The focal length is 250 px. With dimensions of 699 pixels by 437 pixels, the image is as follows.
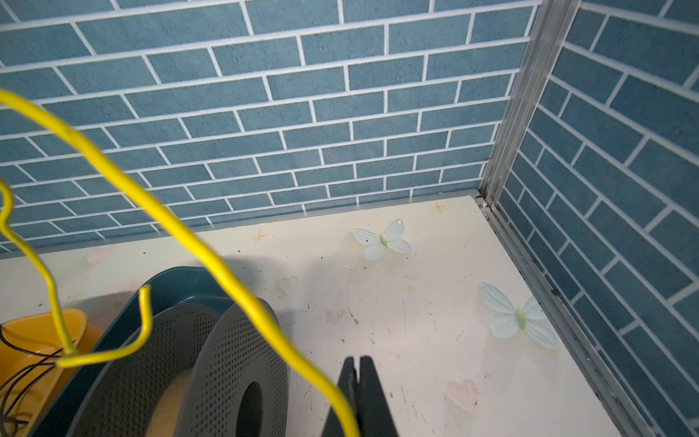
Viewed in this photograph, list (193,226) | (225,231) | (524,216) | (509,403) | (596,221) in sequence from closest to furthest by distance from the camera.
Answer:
(509,403), (596,221), (524,216), (225,231), (193,226)

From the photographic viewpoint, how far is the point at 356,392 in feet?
0.244

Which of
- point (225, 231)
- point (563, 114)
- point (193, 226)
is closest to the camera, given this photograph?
point (563, 114)

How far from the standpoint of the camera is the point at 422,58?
381mm

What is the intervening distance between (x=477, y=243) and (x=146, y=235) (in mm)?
712

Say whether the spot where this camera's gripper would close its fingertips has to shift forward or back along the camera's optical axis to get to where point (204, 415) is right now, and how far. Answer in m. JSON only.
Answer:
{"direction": "forward", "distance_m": 0.064}

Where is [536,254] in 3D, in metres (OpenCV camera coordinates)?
(0.343, 0.046, 0.466)

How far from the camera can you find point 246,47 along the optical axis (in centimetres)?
34.8

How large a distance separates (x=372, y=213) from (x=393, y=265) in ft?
0.428

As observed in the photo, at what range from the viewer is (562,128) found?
1.233ft

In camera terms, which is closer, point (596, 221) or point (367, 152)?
point (596, 221)

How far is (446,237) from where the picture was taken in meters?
0.467

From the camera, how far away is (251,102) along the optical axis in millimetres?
399

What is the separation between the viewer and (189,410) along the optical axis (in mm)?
147

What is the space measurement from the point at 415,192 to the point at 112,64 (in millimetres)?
548

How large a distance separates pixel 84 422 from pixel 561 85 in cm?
61.4

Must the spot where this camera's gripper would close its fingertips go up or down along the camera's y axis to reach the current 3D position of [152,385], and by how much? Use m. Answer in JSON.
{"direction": "down", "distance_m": 0.068}

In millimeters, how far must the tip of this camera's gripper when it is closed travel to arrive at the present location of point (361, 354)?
275

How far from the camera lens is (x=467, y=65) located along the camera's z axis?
39.6 centimetres

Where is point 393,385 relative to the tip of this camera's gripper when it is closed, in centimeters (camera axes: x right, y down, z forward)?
(4.9, 13.9, 22.4)

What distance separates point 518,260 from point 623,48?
11.64 inches

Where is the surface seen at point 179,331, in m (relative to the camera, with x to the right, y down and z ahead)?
(-0.164, 0.089, 0.229)

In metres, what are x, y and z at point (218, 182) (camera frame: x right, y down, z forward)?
(-0.275, -0.087, 0.494)

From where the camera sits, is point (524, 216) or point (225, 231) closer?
point (524, 216)

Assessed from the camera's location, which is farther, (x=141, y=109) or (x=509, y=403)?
(x=141, y=109)

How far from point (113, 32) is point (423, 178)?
0.535 metres

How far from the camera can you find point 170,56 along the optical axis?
34.6 cm
